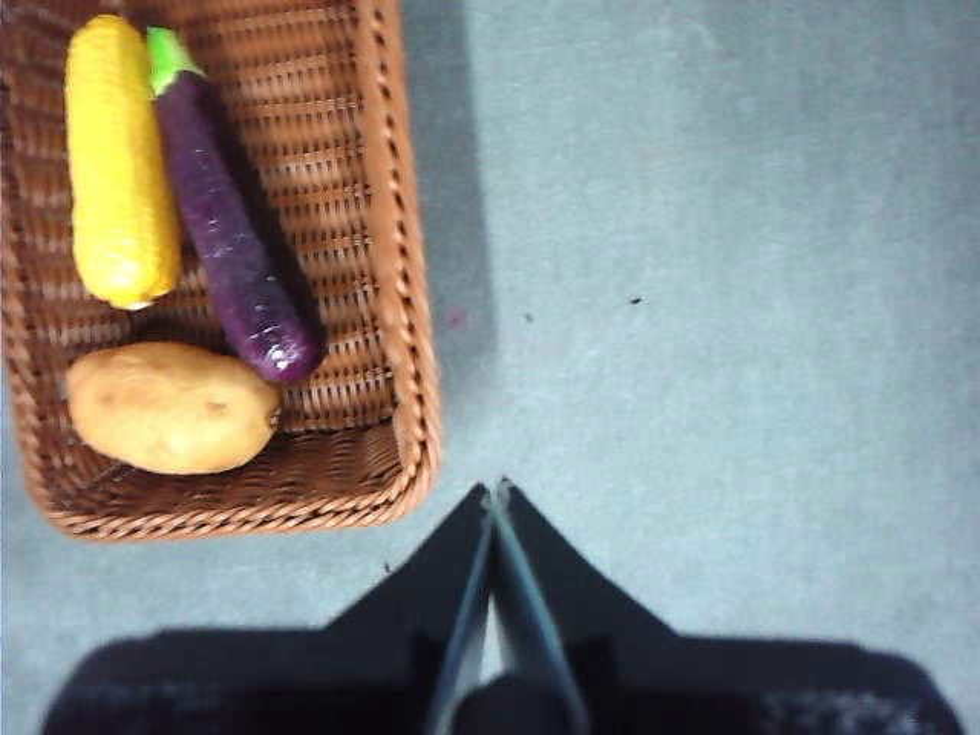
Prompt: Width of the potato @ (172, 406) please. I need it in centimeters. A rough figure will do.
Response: Probably around 6 centimeters.

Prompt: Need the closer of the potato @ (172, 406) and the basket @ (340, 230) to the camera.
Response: That's the potato.

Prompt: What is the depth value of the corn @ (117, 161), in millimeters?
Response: That's 299 millimeters.

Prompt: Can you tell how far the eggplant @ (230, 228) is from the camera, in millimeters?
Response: Roughly 301 millimeters from the viewpoint.

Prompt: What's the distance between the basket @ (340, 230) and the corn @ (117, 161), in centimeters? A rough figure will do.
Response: It's about 10 centimeters.

